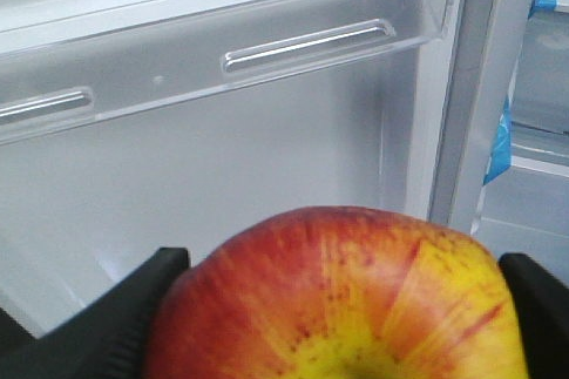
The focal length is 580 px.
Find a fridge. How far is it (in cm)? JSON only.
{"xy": [204, 60], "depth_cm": 26.5}
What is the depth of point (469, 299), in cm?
9.4
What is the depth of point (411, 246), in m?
0.098
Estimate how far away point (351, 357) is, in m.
0.090
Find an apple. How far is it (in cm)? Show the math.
Location: (338, 327)
Edges: (151, 327), (517, 327)
Apparent size = 517 - 151 = 366 px
Real size ≈ 6.2 cm
Distance from the camera = focal length × real size / apparent size = 580 × 6.2 / 366 = 9.8 cm
